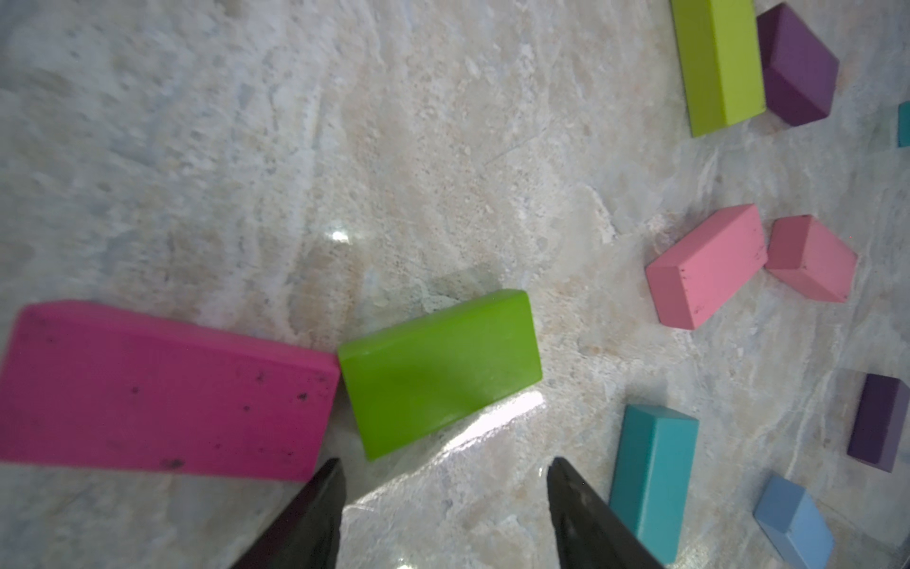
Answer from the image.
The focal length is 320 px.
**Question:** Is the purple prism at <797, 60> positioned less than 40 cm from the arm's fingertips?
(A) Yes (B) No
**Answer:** A

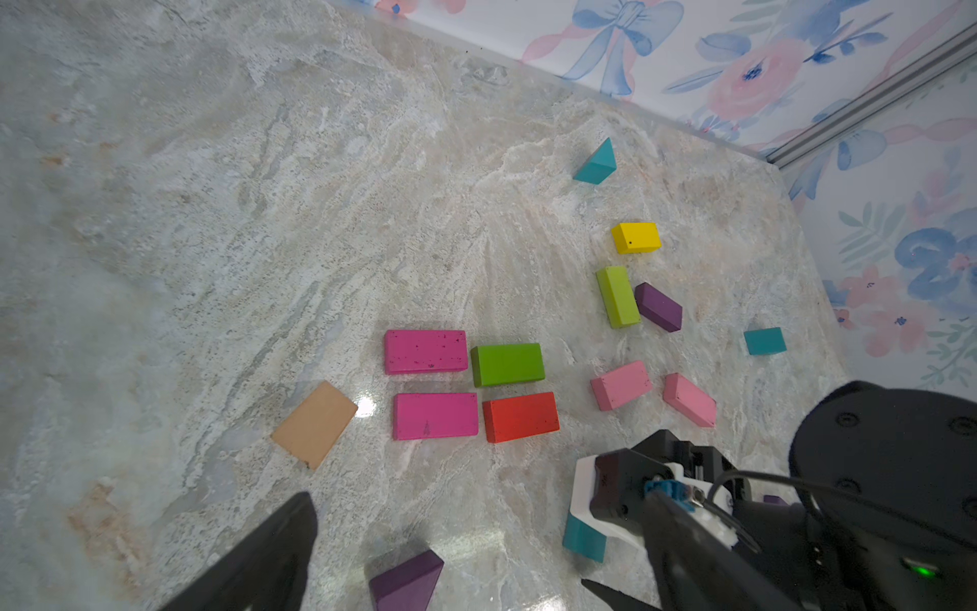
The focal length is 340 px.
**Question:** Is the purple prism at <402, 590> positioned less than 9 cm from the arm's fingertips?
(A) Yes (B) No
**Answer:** B

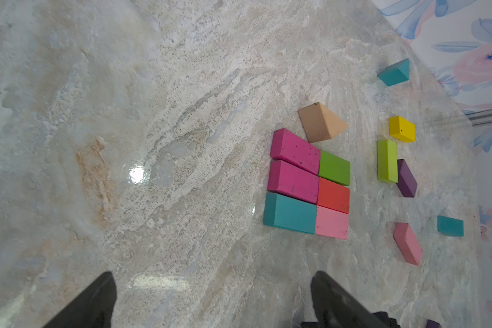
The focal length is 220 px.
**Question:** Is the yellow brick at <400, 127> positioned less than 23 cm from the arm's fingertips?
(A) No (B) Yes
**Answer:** A

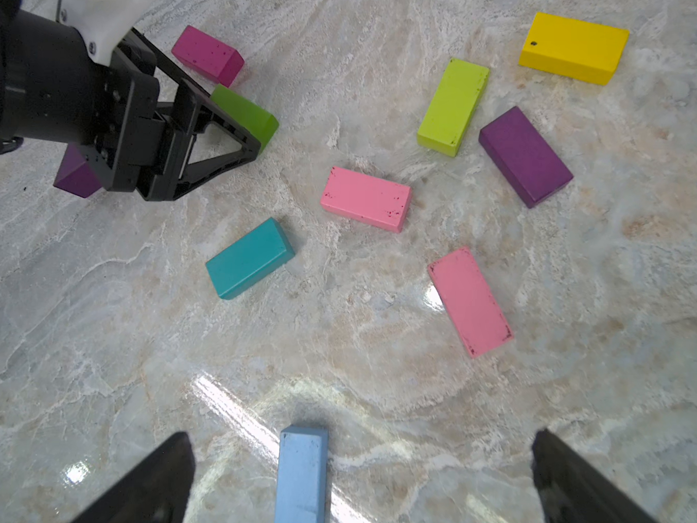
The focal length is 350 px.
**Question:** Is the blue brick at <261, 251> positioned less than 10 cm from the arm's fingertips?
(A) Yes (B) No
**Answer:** B

